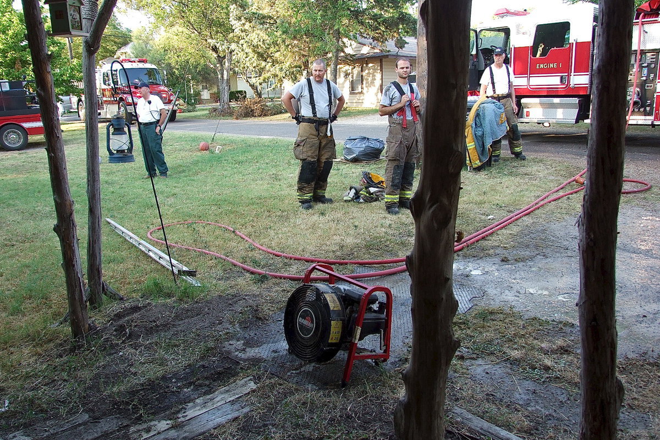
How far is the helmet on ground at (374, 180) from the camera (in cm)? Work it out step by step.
Edge pixels: (360, 181), (384, 181)
Physical size ~ 36.8 cm
Apparent size = 384 - 360 = 24 px
Focal length ~ 520 px
Distance = focal length * physical size / apparent size = 520 * 36.8 / 24 = 797.3 cm
